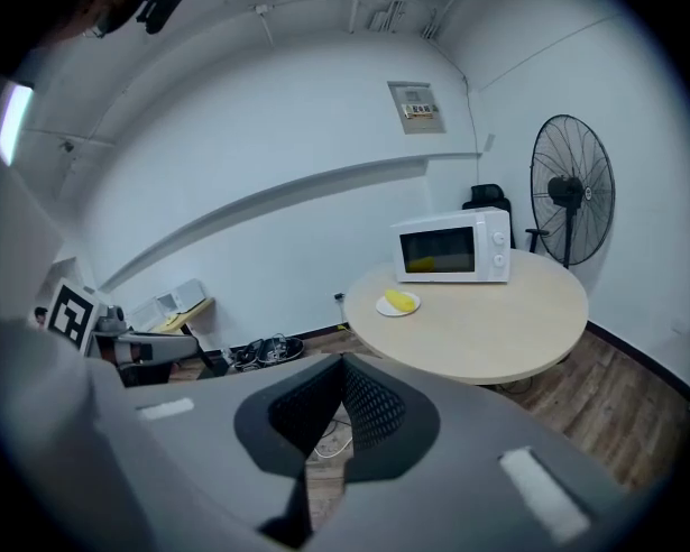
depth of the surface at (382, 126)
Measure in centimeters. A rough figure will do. 106 centimeters
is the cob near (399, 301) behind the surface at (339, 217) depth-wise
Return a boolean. false
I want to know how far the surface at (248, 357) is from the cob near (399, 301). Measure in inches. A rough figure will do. 65 inches
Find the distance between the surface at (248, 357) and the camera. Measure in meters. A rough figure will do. 1.48 meters
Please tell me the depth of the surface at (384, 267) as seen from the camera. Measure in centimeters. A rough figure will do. 100 centimeters
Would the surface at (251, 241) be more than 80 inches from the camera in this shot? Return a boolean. false
